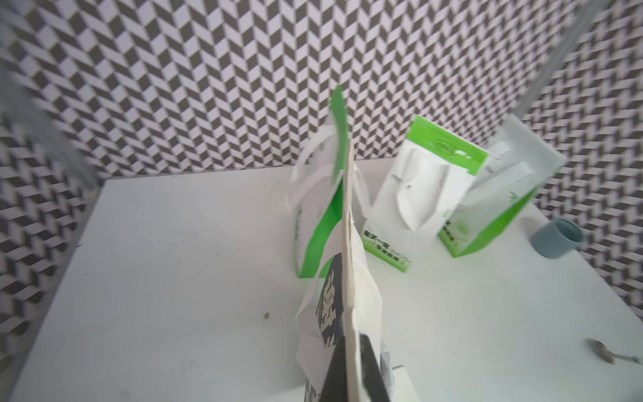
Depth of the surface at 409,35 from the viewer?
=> 49.4 cm
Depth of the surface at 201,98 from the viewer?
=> 48.4 cm
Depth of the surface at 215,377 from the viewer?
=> 34.3 cm
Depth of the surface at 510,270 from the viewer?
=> 52.0 cm
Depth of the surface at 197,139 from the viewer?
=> 54.6 cm
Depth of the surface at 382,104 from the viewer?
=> 59.4 cm
